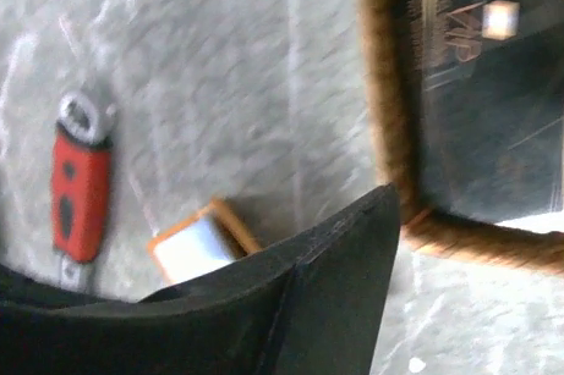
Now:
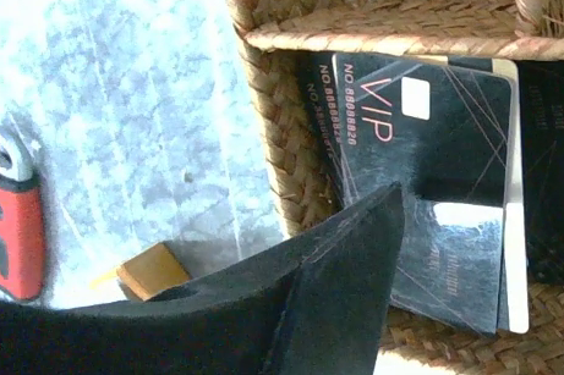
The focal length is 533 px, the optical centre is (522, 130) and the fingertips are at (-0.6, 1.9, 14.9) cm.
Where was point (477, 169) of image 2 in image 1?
[546, 85]
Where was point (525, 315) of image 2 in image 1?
out of view
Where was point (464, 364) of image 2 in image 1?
[526, 257]
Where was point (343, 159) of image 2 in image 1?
[424, 83]
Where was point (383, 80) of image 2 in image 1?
[467, 6]
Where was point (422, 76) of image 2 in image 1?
out of view
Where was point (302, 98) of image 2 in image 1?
[391, 31]
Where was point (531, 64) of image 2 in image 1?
out of view
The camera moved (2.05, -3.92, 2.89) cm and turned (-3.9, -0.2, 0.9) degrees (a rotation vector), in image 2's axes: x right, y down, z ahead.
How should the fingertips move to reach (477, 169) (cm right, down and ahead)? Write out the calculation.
Match in image 1: (546, 85)
Lens distortion: small
Corrected for the turn = (546, 85) rotated by (3.9, 0.2, -0.9) degrees = (547, 48)
Disparity in y = 48 - 169 = -121 px
Pixels from centre = 48 - 130 = -82 px
Depth = (focal length * move down - pixels from centre * move ahead) / disparity = (533 * (-3.92) - (-82) * 2.89) / (-121) = (-2089.36 - (-236.98)) / (-121) = -1852.38 / (-121) = 15.3 cm
Right of the camera = (x - centre x) * depth / focal length = (477 - 522) * 15.3 / 533 = -1.3 cm
Down from the camera = (y - centre y) * depth / focal length = (169 - 130) * 15.3 / 533 = 1.1 cm
Offset = (right, down, depth) - fingertips = (-1.3, 1.1, 15.3) - (-0.6, 1.9, 14.9) = (-0.7, -0.8, 0.4) cm
Between the fingers? maybe
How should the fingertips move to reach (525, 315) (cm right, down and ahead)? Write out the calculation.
Match in image 1: out of view, so can't triangulate
Depth ≈ 16.3 cm
Right of the camera = (x - centre x) * depth / focal length = (525 - 522) * 16.3 / 533 = 0.1 cm
Down from the camera = (y - centre y) * depth / focal length = (315 - 130) * 16.3 / 533 = 5.7 cm
Offset = (right, down, depth) - fingertips = (0.1, 5.7, 16.3) - (-0.6, 1.9, 14.9) = (0.7, 3.8, 1.4) cm
Between the fingers? no
